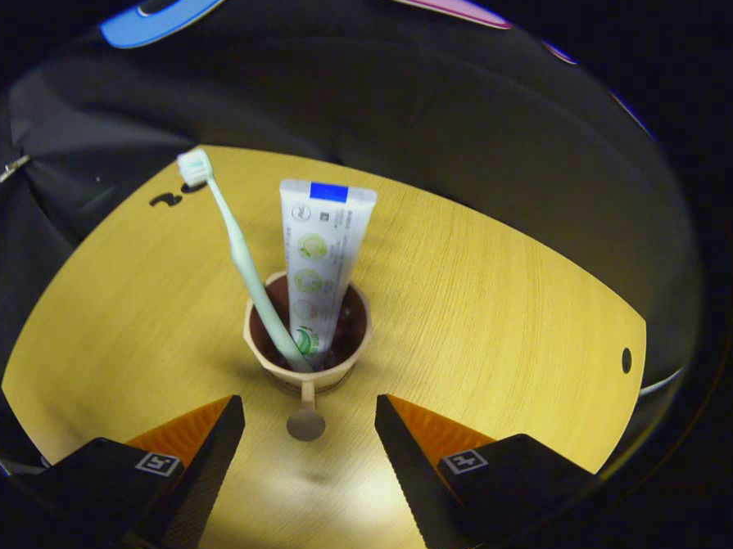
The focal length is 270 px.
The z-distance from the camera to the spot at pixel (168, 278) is 0.247 m.
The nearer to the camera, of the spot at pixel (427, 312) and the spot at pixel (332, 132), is the spot at pixel (427, 312).
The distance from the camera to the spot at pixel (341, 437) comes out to 0.192 m.
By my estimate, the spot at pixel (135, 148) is 0.334 m from the camera.
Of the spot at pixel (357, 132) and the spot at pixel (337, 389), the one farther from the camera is the spot at pixel (357, 132).
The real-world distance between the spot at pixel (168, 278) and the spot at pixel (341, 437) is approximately 0.277 m.
